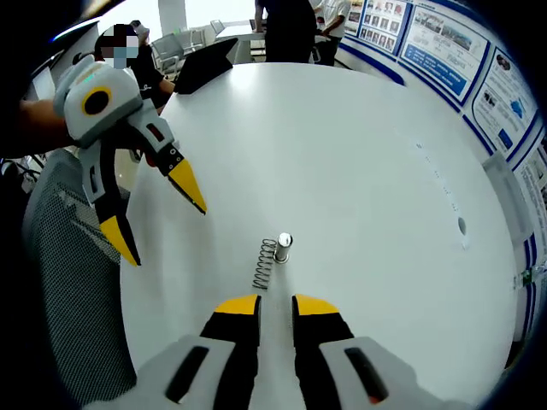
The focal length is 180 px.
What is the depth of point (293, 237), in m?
0.20
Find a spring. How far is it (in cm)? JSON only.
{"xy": [261, 282], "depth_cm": 17.3}
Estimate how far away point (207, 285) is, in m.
0.17
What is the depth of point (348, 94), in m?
0.38
